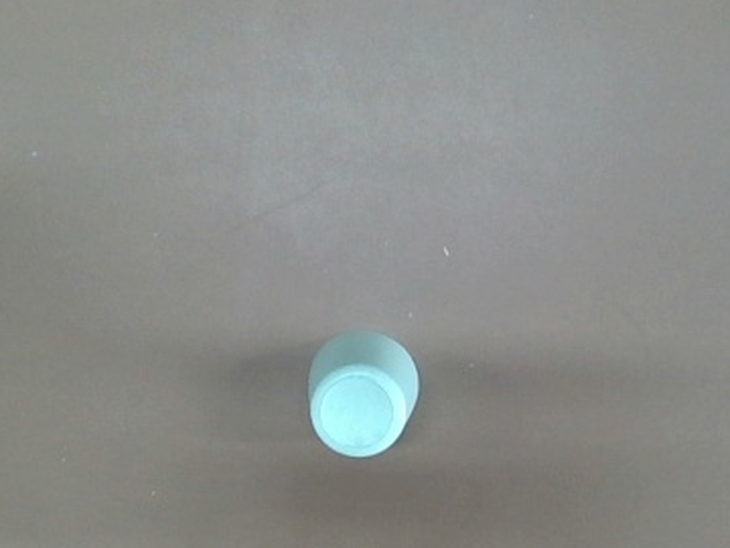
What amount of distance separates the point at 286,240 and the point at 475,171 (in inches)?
5.28

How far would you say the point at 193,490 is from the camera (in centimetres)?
55.1

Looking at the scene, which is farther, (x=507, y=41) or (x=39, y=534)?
(x=39, y=534)

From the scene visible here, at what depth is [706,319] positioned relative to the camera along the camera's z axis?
0.53 meters

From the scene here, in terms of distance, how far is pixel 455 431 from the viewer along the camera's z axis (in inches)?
21.26

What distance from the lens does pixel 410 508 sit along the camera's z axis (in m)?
0.55

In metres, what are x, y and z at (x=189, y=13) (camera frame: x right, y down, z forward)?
(-0.115, -0.170, 0.528)

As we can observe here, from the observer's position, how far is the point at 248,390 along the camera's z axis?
0.54 metres

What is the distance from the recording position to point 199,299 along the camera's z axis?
21.32 inches

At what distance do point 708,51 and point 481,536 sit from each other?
1.176ft

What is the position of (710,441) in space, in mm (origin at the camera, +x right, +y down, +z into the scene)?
(239, 116, 531)

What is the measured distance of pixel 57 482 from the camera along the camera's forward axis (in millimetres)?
555

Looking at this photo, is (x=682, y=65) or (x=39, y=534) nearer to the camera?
(x=682, y=65)

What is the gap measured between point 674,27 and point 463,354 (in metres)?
0.25

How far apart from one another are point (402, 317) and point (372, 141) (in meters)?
0.12

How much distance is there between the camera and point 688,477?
21.02 inches

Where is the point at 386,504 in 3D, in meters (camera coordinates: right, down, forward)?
(0.015, 0.163, 0.545)

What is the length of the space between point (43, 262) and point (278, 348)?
0.568 ft

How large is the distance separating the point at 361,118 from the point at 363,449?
216 mm

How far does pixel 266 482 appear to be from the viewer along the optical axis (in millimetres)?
548
